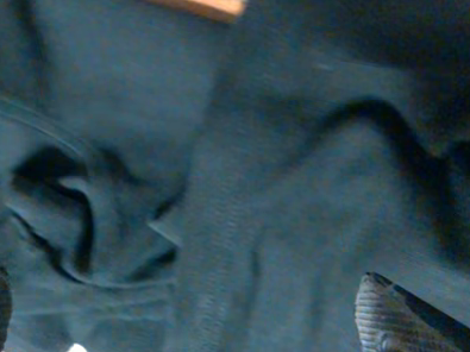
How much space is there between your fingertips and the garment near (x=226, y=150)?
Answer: Looks like 0.066 m.
